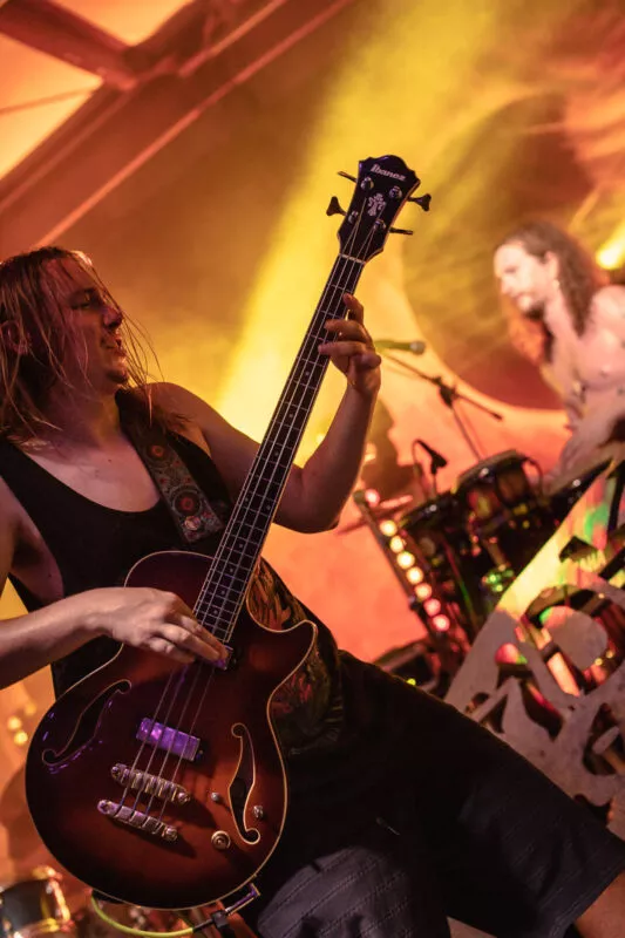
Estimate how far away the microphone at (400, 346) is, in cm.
534.4
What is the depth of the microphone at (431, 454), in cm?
522.1
